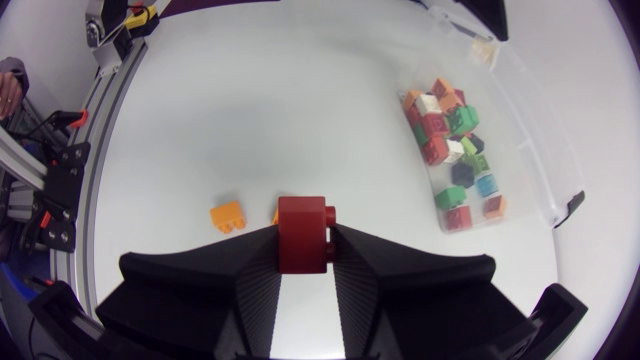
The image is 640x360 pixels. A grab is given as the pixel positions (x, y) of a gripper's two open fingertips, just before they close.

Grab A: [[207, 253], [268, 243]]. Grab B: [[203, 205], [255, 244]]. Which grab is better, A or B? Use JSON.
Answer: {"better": "B", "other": "misses"}

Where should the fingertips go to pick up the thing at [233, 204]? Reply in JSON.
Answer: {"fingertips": [[225, 201], [237, 240]]}

